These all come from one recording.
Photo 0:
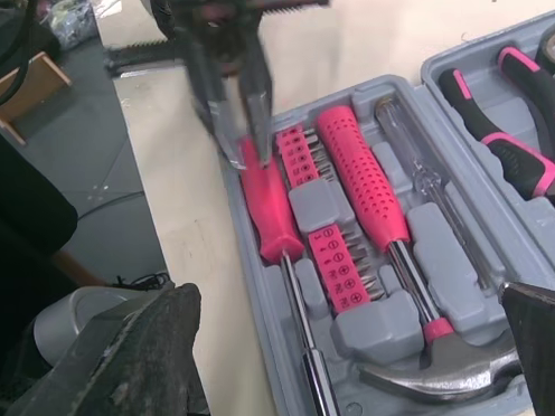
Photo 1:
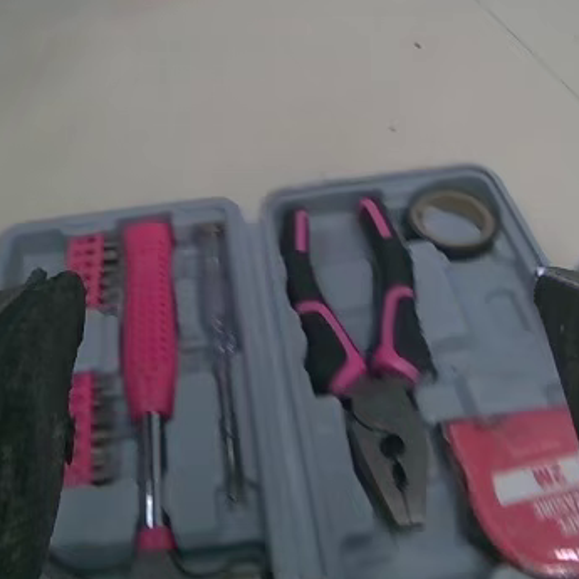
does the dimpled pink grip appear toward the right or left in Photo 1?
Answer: left
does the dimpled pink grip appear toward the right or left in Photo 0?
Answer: right
